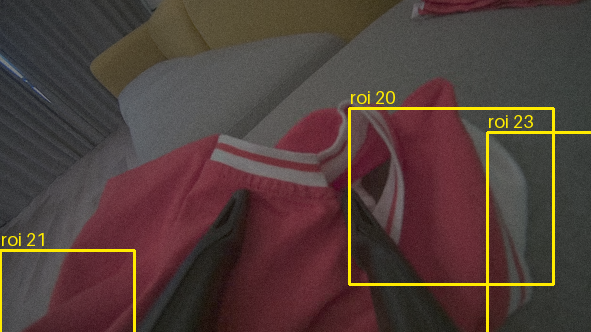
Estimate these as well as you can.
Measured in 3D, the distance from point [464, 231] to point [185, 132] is 487 millimeters.
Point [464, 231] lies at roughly 75 millimeters from the camera.
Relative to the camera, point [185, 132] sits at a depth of 467 millimeters.
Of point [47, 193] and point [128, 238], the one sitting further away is point [47, 193].
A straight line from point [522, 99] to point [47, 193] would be 3507 millimeters long.
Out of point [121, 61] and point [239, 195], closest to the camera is point [239, 195].
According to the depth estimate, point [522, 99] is 140 millimeters from the camera.
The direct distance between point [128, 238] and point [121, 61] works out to 2570 millimeters.
